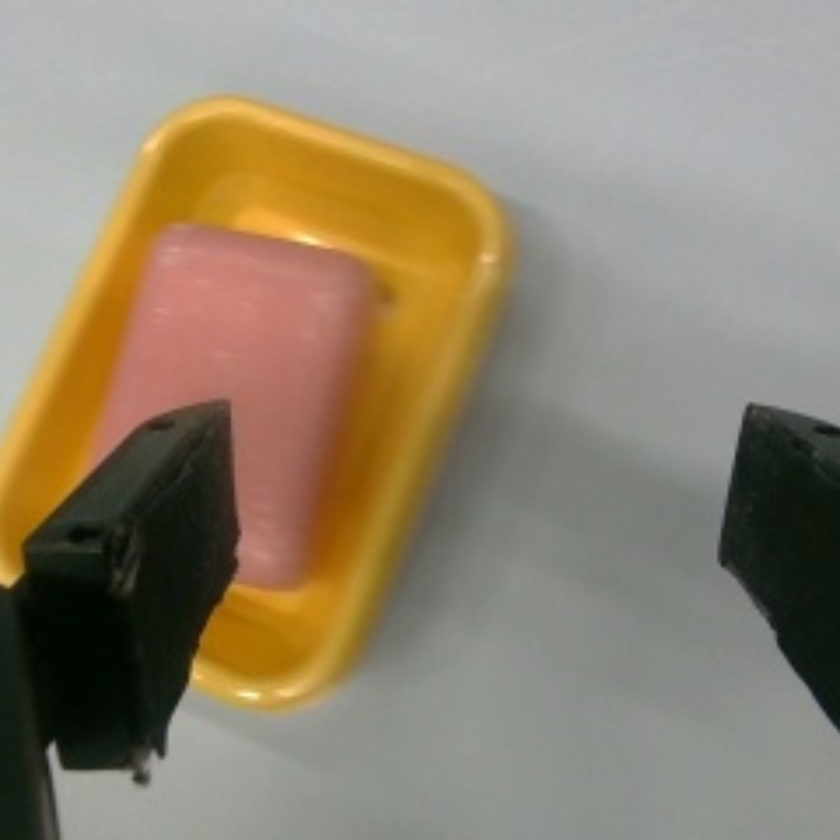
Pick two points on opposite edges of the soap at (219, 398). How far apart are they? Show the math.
Real size ≈ 5.0 cm
Edges: (117, 371), (333, 429)
Apparent size = √((333 - 117)² + (429 - 371)²) = 224 px
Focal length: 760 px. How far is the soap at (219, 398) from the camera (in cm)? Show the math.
Depth = focal length × real size / apparent size = 760 × 5.0 / 224 = 17.0 cm
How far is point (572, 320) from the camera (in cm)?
20.6
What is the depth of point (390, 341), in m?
0.197
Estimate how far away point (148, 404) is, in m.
0.166
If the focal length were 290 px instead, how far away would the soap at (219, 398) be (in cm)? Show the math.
Depth = focal length × real size / apparent size = 290 × 5.0 / 224 = 6.5 cm
